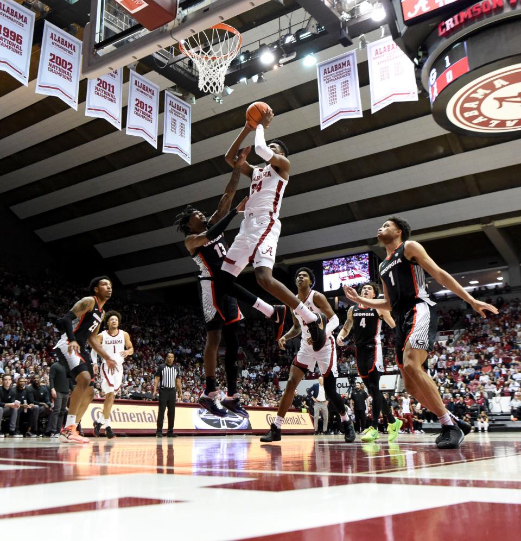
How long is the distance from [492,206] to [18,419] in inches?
799

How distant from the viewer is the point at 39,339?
64.6ft

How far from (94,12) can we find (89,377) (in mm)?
5192

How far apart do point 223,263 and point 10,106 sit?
1942cm

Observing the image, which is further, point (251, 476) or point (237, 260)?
point (237, 260)

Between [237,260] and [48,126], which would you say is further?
[48,126]

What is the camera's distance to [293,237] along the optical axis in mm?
27250

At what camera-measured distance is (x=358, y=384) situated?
14.2m

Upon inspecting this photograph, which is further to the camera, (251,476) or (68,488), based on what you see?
(251,476)

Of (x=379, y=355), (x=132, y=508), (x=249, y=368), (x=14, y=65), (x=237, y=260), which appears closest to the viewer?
(x=132, y=508)

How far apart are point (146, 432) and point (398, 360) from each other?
27.9 ft

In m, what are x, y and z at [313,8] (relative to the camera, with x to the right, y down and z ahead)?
(1.18, -5.78, 11.61)

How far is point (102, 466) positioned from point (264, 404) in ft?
61.1

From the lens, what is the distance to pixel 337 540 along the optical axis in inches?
34.4

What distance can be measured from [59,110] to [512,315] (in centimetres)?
2186

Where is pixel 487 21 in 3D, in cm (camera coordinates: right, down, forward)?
(302, -332, 700)

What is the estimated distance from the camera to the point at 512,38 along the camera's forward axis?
7.02m

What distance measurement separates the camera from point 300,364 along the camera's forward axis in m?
5.87

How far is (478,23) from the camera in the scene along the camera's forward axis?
23.1 feet

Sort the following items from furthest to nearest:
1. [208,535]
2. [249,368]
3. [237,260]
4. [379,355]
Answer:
[249,368], [379,355], [237,260], [208,535]

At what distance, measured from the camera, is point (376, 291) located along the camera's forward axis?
24.4ft

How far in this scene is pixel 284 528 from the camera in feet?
3.18

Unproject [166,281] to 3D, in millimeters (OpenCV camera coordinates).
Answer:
(-5653, 639, 31703)
